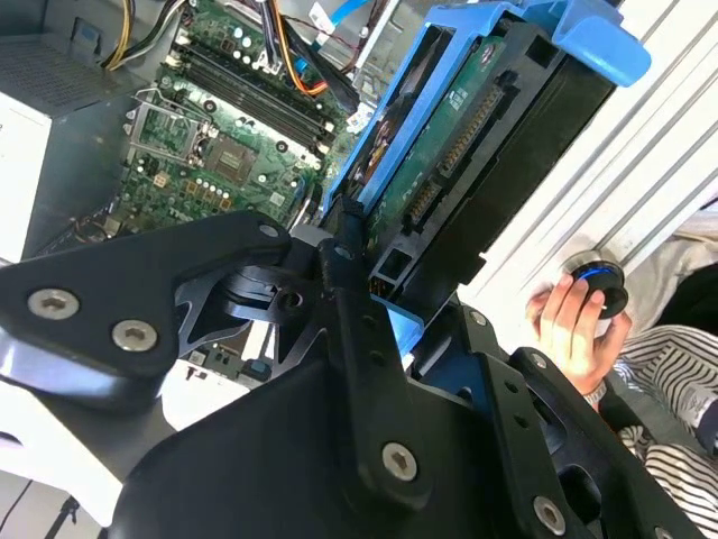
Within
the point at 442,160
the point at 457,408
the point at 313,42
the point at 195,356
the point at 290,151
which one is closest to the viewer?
the point at 457,408

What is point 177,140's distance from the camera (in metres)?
0.43

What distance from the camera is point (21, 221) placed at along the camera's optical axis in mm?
324

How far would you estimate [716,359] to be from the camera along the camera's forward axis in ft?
2.26

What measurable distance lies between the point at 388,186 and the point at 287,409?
9.1cm

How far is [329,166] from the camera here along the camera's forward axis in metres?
0.45

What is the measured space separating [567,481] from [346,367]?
63mm

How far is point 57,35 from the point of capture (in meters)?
0.39

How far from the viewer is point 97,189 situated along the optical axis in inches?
16.46

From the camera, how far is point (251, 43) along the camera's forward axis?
0.39 meters

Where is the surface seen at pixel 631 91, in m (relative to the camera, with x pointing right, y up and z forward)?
(0.262, 0.167, 0.421)

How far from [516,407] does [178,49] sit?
1.319 ft

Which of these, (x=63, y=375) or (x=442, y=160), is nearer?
(x=63, y=375)

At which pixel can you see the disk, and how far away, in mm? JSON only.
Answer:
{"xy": [471, 135], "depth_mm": 112}

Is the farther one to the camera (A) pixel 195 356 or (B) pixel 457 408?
(A) pixel 195 356

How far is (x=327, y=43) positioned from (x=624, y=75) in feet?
0.98

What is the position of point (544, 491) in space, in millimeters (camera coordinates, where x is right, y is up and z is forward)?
(32, -38, 74)

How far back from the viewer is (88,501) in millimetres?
65
